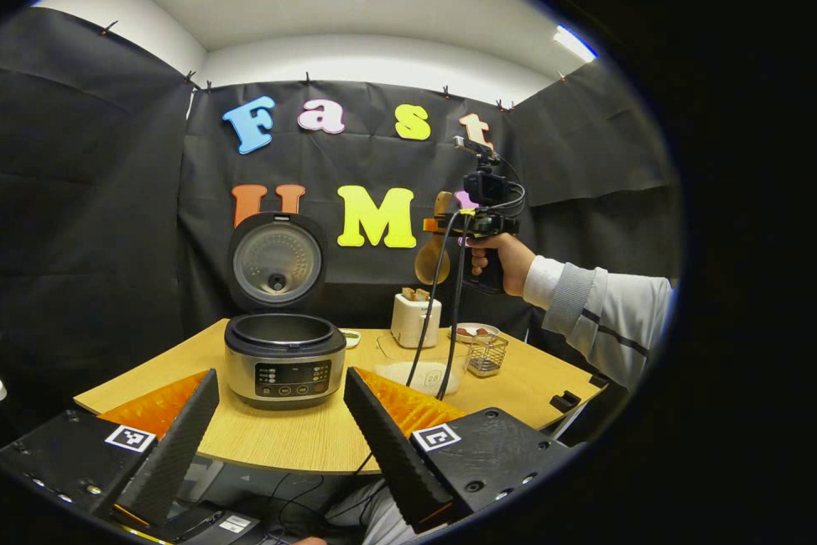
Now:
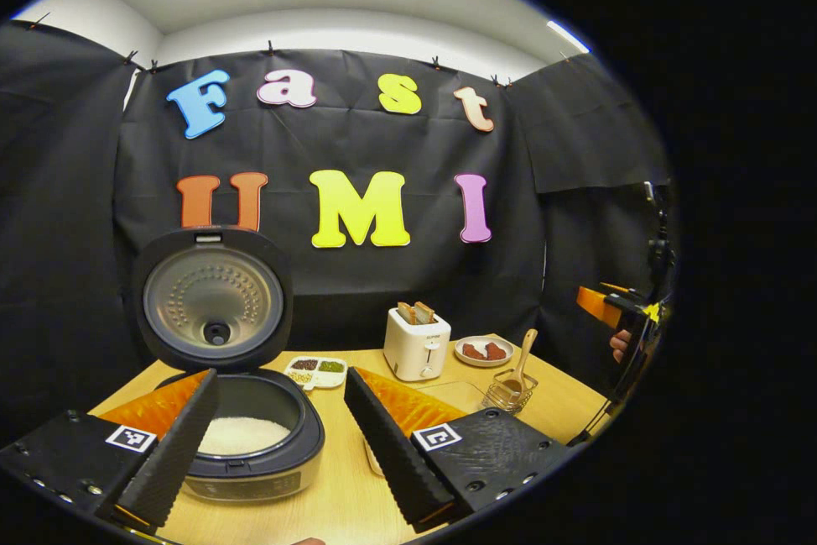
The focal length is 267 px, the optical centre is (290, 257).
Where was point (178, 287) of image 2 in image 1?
[256, 250]
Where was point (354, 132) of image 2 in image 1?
[374, 154]
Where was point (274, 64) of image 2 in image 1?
[311, 93]
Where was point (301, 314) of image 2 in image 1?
[327, 298]
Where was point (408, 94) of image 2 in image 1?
[419, 122]
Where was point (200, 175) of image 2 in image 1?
[250, 184]
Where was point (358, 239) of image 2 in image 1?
[374, 241]
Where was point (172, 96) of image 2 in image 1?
[227, 116]
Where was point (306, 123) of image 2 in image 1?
[336, 146]
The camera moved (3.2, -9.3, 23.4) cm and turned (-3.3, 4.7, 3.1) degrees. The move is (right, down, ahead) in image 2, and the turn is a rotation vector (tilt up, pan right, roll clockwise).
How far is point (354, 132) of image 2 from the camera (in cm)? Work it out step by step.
In image 1: (374, 154)
Lens distortion: too large to triangulate
Estimated depth ≈ 85.8 cm
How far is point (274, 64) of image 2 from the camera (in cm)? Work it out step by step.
In image 1: (311, 93)
Lens distortion: too large to triangulate
Estimated depth ≈ 83.5 cm
